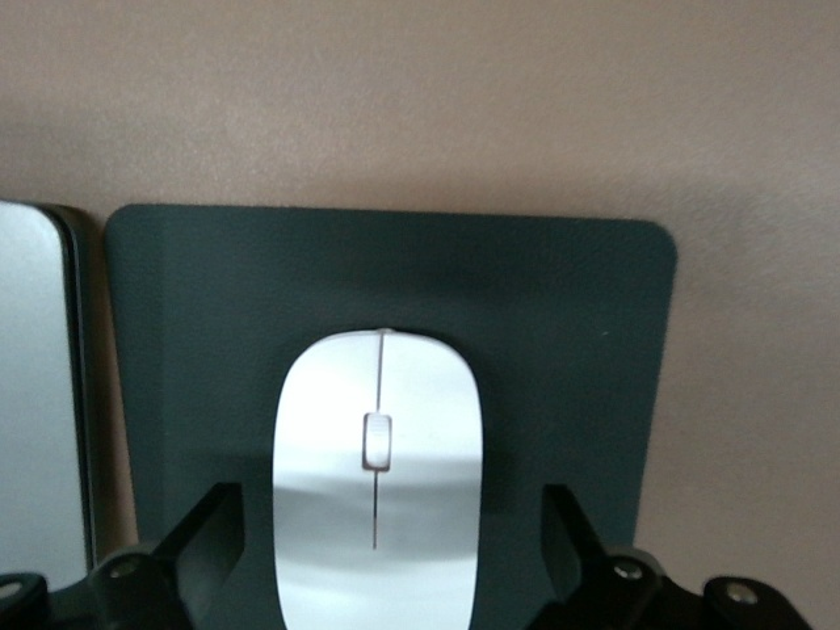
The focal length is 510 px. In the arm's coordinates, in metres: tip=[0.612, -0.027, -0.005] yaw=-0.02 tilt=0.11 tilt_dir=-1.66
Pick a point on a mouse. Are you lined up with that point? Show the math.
Mouse: at (381, 452)
Spot straight below the gripper: (392, 512)
Offset right in the picture ≈ -0.001 m
Offset up in the picture ≈ 0.030 m
Picture right, in the arm's axes = (cos(yaw), sin(yaw)) = (cos(-0.02), sin(-0.02)) = (1.000, -0.020)
Picture up, in the arm's axes = (-sin(yaw), cos(yaw)) = (0.020, 1.000)
Move = offset right × picture right + offset up × picture up = -0.001 × (1.000, -0.020) + 0.030 × (0.020, 1.000) = (0.000, 0.030) m
New position = tip + move = (0.612, -0.027) + (0.000, 0.030) = (0.612, 0.003) m
Length of the move = √(0.000² + 0.030²) = 0.030 m
Lined up (within 0.02 m)? 0.030 ≥ 0.02, so no
